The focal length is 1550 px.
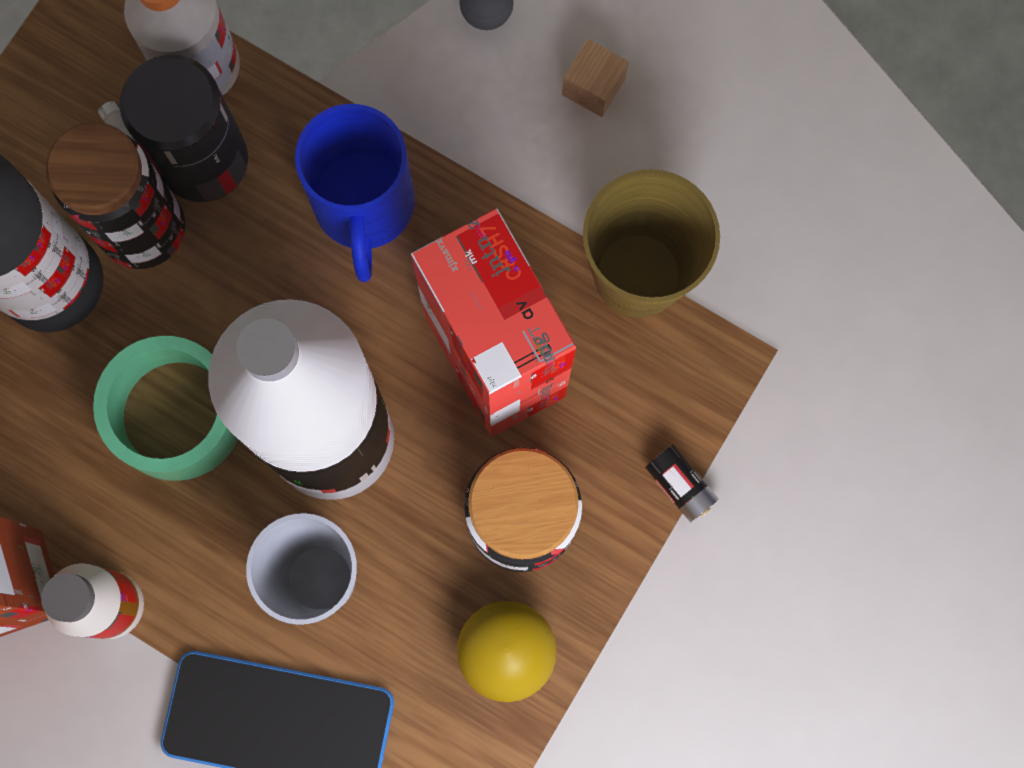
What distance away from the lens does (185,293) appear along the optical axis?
111.7cm

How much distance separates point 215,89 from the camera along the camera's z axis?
1020mm

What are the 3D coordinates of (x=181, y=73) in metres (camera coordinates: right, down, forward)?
(-0.217, -0.204, 1.019)

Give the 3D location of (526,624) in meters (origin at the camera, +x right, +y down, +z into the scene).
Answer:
(0.009, 0.157, 1.017)

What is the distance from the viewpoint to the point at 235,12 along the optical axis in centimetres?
202.5

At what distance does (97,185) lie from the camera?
98.2 centimetres

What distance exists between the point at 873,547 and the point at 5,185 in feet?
2.044

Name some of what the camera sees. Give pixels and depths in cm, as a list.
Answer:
- ball [506, 651]: 100.6 cm
- cup [649, 240]: 112.2 cm

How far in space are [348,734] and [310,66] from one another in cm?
116.7

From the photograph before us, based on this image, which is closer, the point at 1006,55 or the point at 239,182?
the point at 239,182

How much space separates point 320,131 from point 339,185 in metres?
0.074

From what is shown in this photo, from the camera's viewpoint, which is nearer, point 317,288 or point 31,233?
point 31,233

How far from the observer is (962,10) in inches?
79.93

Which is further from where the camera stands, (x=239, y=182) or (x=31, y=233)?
(x=239, y=182)

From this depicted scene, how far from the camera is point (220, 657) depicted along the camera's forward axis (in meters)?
1.063

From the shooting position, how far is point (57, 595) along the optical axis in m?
0.967

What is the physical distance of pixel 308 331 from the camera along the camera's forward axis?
836mm

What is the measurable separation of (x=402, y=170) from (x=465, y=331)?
156 millimetres
